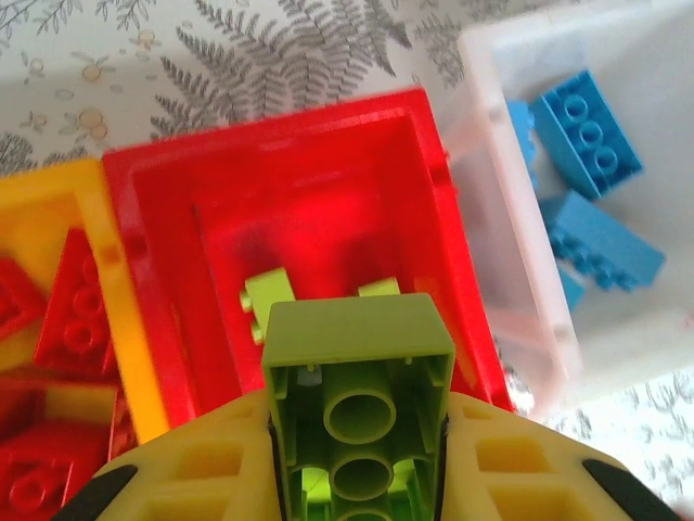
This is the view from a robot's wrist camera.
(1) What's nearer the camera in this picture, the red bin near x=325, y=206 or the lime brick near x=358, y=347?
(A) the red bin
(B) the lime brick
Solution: (B)
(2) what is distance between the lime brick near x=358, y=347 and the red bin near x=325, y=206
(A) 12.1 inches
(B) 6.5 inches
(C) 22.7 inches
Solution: (B)
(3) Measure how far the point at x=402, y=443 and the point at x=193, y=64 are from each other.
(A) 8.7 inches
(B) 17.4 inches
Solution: (A)
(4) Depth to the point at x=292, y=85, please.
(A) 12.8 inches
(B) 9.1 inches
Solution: (B)
